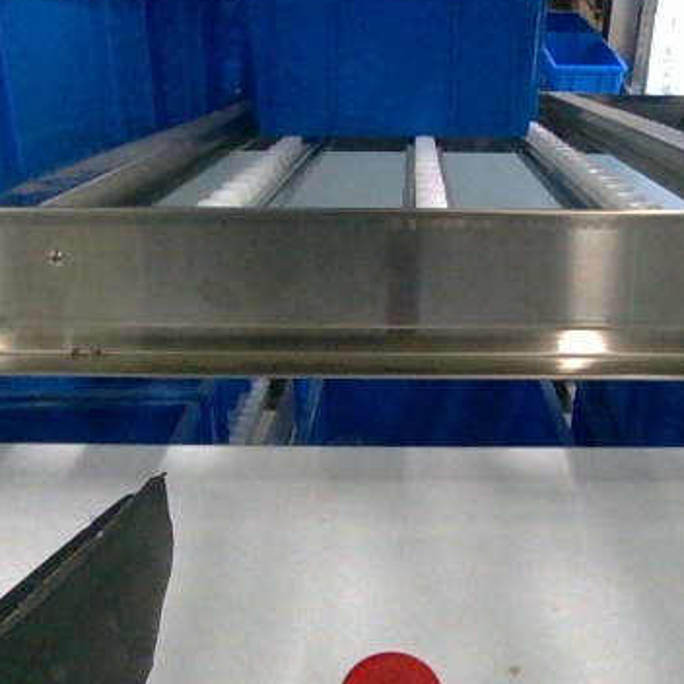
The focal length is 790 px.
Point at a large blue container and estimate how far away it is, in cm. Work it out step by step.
Location: (354, 55)
Edge pixels: (251, 54), (536, 56)
Apparent size = √((536 − 251)² + (56 − 54)²) = 285 px
True size ≈ 31.3 cm
Depth = focal length × true size / apparent size = 790 × 31.3 / 285 = 86.8 cm
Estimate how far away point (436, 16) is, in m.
0.84
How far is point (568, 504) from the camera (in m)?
0.48
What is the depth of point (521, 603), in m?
0.41
